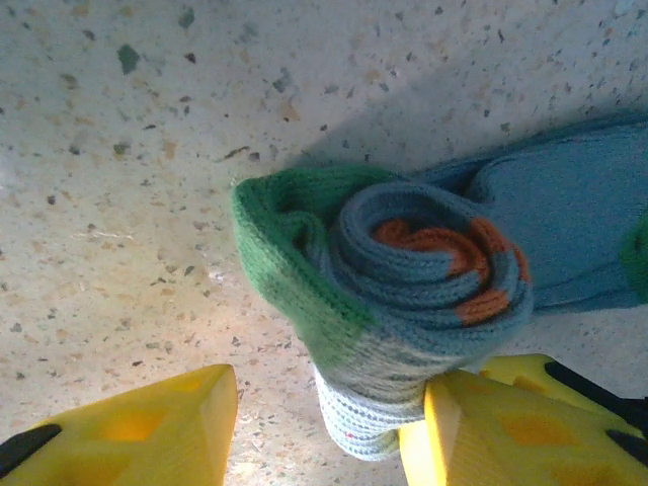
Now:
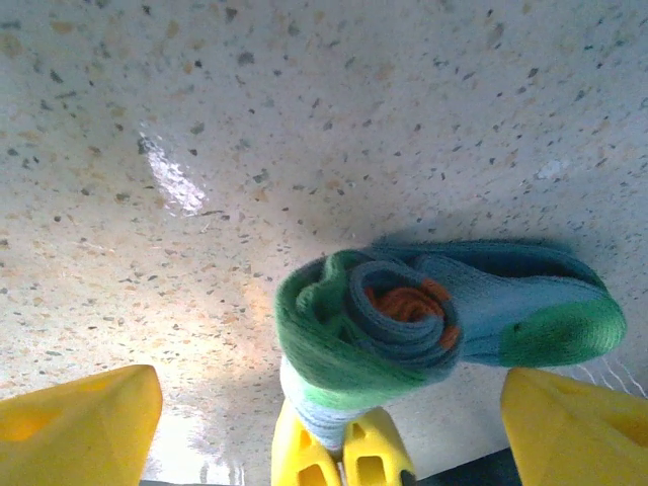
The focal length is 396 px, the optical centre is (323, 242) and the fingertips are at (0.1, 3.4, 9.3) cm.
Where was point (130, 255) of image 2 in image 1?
[153, 240]
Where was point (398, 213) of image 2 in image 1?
[459, 107]
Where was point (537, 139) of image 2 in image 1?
out of view
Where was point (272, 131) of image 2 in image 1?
[280, 3]
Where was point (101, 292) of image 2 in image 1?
[134, 305]
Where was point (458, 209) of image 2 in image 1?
[529, 85]
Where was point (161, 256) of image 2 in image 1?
[191, 234]
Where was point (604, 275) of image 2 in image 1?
out of view
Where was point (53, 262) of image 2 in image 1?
[64, 271]
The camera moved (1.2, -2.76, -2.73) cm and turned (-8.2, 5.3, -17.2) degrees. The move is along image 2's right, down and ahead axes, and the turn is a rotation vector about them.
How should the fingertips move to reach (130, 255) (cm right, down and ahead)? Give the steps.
Same point in image 1: (153, 240)
Lens distortion: small
With the camera's turn undone = (153, 240) rotated by (8.2, -5.3, 17.2) degrees = (122, 123)
Shift in y = 123 - 255 = -132 px
Pixels from centre = 123 - 242 = -119 px
Depth = (focal length × move down - pixels from centre × move ahead) / shift = (396 × (-2.76) - (-119) × (-2.73)) / (-132) = (-1092.96 - 324.87) / (-132) = -1417.83 / (-132) = 10.7 cm
Right of the camera = (x - centre x) × depth / focal length = (130 - 323) × 10.7 / 396 = -5.2 cm
Down from the camera = (y - centre y) × depth / focal length = (255 - 242) × 10.7 / 396 = 0.4 cm
From the fingertips = (right, down, depth) - fingertips = (-5.2, 0.4, 10.7) - (0.1, 3.4, 9.3) = (-5.3, -3.0, 1.4) cm
Between the fingers? no
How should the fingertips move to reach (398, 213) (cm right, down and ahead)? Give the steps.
Same point in image 1: (459, 107)
Lens distortion: small
With the camera's turn undone = (459, 107) rotated by (8.2, -5.3, 17.2) degrees = (468, 90)
Shift in y = 90 - 213 = -123 px
Pixels from centre = 90 - 242 = -152 px
Depth = (focal length × move down - pixels from centre × move ahead) / shift = (396 × (-2.76) - (-152) × (-2.73)) / (-123) = (-1092.96 - 414.96) / (-123) = -1507.92 / (-123) = 12.3 cm
Right of the camera = (x - centre x) × depth / focal length = (398 - 323) × 12.3 / 396 = 2.3 cm
Down from the camera = (y - centre y) × depth / focal length = (213 - 242) × 12.3 / 396 = -0.9 cm
From the fingertips = (right, down, depth) - fingertips = (2.3, -0.9, 12.3) - (0.1, 3.4, 9.3) = (2.2, -4.3, 3.0) cm
Between the fingers? no
